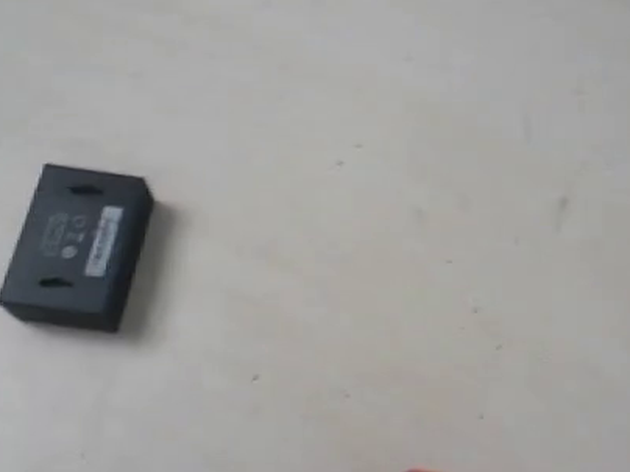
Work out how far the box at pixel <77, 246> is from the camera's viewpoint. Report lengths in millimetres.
397 millimetres

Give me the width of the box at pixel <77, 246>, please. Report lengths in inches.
2.4 inches

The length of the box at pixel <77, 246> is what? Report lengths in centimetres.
8.5 centimetres

